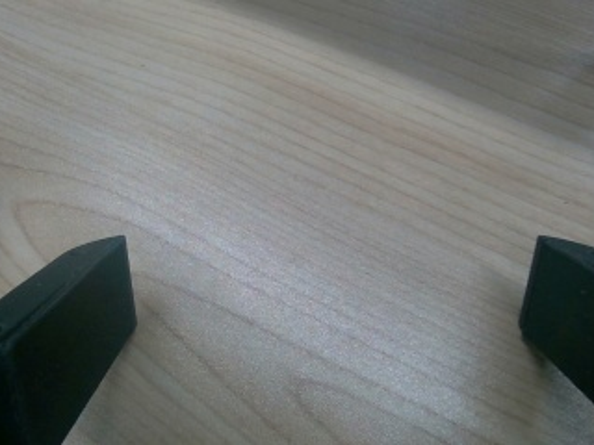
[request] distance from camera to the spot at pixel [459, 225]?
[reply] That's 93 mm.
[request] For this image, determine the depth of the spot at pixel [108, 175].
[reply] It's 98 mm away.
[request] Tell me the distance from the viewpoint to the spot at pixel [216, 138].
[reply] 104 mm or so.
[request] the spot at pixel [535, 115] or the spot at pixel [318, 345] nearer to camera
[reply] The spot at pixel [318, 345], by the look of it.
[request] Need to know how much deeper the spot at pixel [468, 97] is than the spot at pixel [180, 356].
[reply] Estimated 34 mm.
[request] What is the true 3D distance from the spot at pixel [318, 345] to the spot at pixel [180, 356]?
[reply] Around 27 mm.
